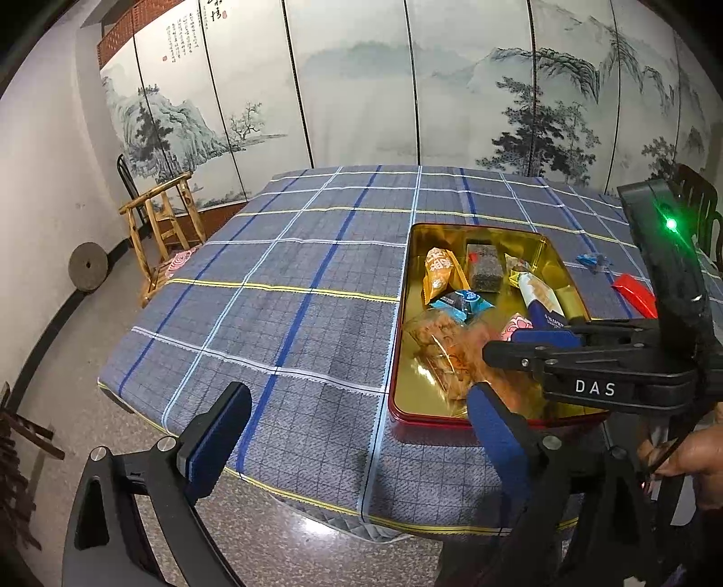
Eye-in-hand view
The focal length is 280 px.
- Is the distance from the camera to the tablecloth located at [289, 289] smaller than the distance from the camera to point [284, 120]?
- yes
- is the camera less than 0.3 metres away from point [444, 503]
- yes
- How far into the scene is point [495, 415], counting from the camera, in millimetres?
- 86 millimetres
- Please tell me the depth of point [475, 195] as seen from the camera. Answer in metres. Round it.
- 0.48 metres
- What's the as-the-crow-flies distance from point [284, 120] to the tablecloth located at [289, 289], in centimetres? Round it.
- 114 centimetres
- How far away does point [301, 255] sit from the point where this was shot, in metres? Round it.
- 0.38 metres
